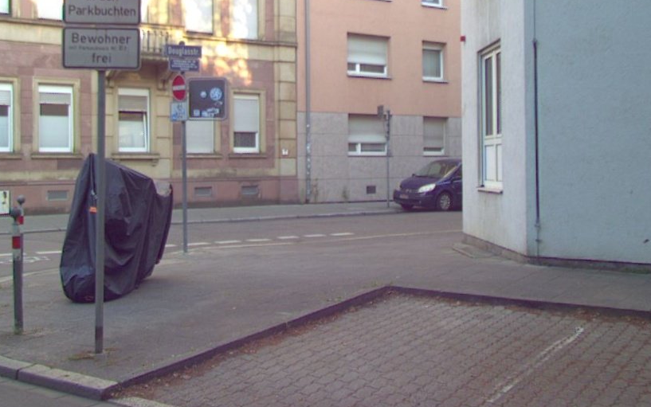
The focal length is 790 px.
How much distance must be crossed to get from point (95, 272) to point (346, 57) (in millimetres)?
20198

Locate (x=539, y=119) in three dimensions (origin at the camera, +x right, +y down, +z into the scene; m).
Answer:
(2.66, -1.03, 10.09)

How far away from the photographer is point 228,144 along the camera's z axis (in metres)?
24.6

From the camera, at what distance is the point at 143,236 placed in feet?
28.4

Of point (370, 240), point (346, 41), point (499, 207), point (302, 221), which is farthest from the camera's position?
point (346, 41)

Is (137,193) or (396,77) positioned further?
(396,77)

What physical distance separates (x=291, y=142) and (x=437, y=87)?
22.9ft

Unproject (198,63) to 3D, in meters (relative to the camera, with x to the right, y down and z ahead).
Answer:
(-2.01, -2.17, 12.42)

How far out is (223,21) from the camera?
24344 mm

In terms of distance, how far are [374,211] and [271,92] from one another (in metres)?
4.93

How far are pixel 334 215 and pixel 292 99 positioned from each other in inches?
167

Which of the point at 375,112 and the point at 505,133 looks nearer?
the point at 505,133

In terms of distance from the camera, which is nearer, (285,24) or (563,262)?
(563,262)

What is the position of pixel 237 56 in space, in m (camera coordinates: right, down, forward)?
(-2.76, -4.51, 24.66)

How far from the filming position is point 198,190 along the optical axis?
23978mm

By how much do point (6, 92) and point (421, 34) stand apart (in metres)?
15.2

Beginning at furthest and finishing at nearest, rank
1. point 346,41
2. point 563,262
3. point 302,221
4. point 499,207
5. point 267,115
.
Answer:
point 346,41, point 267,115, point 302,221, point 499,207, point 563,262

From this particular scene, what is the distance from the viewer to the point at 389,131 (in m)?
26.0

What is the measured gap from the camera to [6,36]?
20.3 meters

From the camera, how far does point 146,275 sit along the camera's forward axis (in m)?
9.15

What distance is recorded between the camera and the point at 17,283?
9.40 metres

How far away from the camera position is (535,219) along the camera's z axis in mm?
10240

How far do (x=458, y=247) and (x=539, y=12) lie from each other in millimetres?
4427
